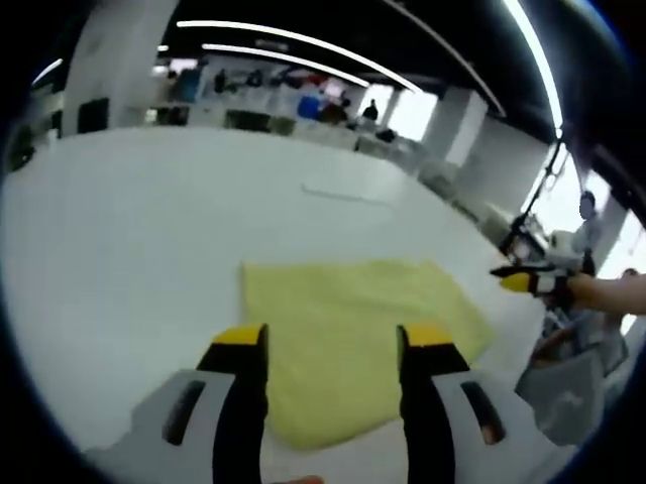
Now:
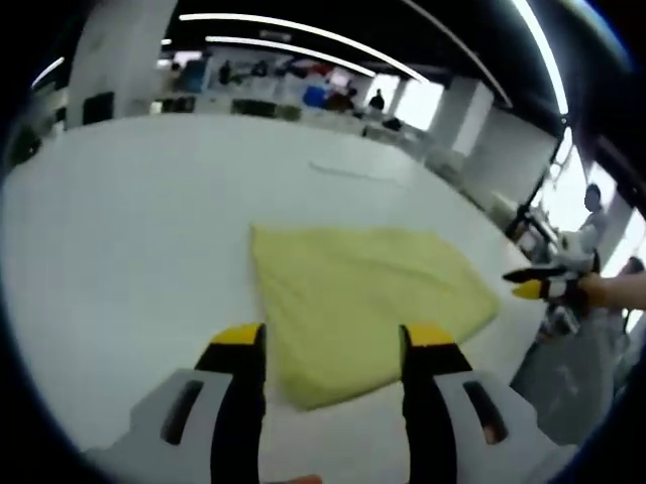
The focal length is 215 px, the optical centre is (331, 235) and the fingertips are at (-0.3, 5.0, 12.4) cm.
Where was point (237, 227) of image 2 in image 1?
[227, 260]
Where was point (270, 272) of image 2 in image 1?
[260, 317]
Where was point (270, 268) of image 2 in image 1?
[260, 313]
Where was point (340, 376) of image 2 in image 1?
[335, 419]
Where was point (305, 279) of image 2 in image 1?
[296, 324]
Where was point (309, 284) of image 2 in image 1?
[300, 329]
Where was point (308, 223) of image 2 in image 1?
[298, 259]
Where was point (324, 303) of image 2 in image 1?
[315, 348]
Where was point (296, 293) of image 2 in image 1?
[287, 340]
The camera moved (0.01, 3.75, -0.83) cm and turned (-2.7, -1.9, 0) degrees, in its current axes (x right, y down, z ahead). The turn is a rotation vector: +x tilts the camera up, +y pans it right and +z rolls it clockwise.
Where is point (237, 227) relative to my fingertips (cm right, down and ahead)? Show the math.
In image 1: (227, 260)
Lens distortion: too large to triangulate
Depth ≈ 26.1 cm
Right of the camera ≈ -12.1 cm
Down from the camera ≈ -1.1 cm
From the fingertips = (right, down, depth) - fingertips = (-12.1, -1.1, 26.1) - (-0.3, 5.0, 12.4) = (-11.8, -6.1, 13.7) cm
Would the fingertips close on that exact spot? no
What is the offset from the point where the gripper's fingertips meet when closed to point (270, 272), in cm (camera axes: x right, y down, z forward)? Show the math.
In image 1: (260, 317)
Lens distortion: too large to triangulate
Depth ≈ 21.0 cm
Right of the camera ≈ -6.2 cm
Down from the camera ≈ 3.7 cm
From the fingertips = (right, down, depth) - fingertips = (-6.2, 3.7, 21.0) - (-0.3, 5.0, 12.4) = (-5.9, -1.3, 8.6) cm
Would the fingertips close on that exact spot? no
